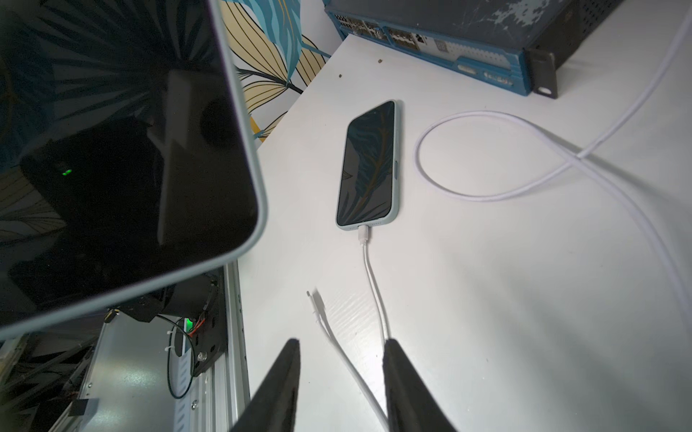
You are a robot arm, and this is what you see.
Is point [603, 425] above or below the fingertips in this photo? below
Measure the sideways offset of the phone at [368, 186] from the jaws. 29 mm right
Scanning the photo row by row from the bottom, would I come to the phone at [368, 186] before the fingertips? no
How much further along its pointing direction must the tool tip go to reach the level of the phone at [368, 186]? 187 mm
